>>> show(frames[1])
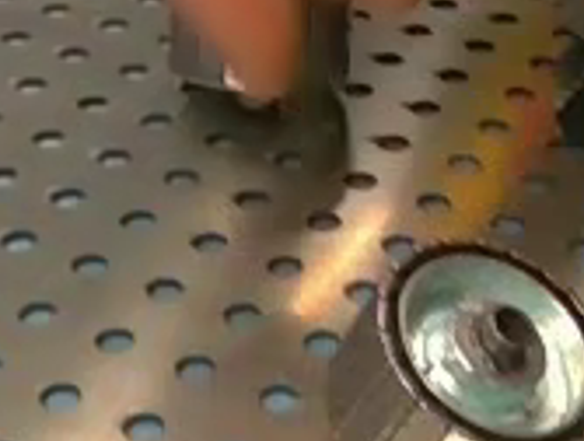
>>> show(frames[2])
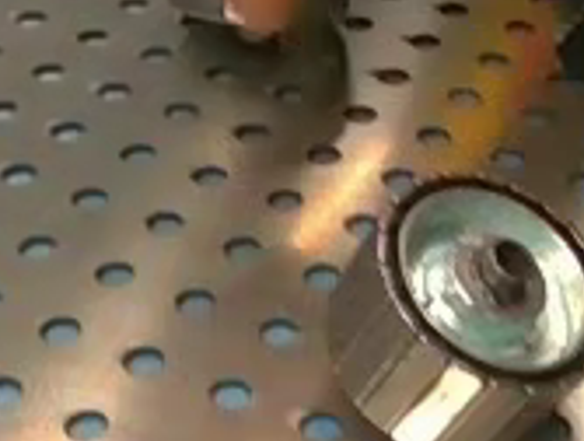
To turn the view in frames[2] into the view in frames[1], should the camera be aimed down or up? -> Up
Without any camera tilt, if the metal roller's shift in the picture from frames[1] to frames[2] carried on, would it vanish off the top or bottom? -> Top
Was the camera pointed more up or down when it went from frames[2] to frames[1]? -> Up
